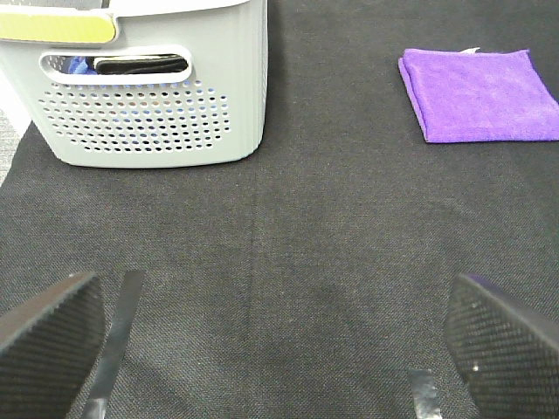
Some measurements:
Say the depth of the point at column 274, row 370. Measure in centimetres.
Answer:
Its depth is about 33.0 cm.
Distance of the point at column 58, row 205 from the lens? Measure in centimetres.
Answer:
44.4 cm from the camera.
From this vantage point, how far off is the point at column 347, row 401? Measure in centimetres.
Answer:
About 31.3 cm from the camera.
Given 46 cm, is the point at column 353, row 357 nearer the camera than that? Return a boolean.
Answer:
true
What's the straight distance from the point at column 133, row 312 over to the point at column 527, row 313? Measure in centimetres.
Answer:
Estimated: 33.7 cm.
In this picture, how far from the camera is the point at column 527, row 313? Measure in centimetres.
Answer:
8.6 cm.
